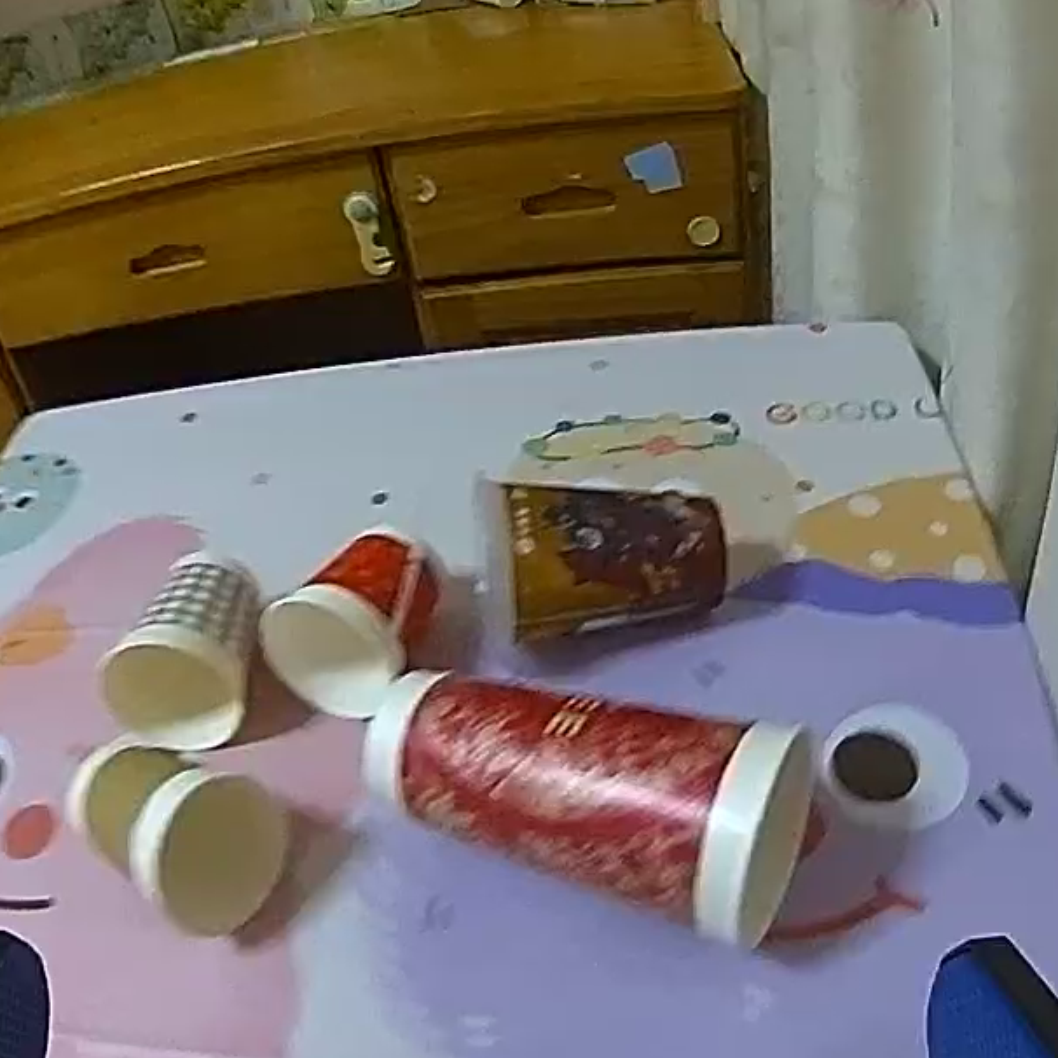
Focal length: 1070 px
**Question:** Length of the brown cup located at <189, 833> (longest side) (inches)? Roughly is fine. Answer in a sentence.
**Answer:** Tip to tip, the brown cup located at <189, 833> measures about 4 inches.

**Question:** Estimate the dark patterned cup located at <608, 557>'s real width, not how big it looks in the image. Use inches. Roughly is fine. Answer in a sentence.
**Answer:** The breadth of the dark patterned cup located at <608, 557> is about 3 inches.

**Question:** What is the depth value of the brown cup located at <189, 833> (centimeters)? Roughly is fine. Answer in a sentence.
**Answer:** Looking through the camera, the brown cup located at <189, 833> is about 45 centimeters away.

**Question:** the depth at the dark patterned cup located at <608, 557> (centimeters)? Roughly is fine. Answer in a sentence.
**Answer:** The dark patterned cup located at <608, 557> appears at a camera distance of 52 centimeters.

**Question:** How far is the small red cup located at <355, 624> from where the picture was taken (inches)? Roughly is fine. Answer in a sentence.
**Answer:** From the lens, the small red cup located at <355, 624> is about 21 inches away.

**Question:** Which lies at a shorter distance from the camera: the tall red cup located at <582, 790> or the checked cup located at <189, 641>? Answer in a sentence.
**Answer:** The nearer to the camera, of the tall red cup located at <582, 790> and the checked cup located at <189, 641>, is the tall red cup.

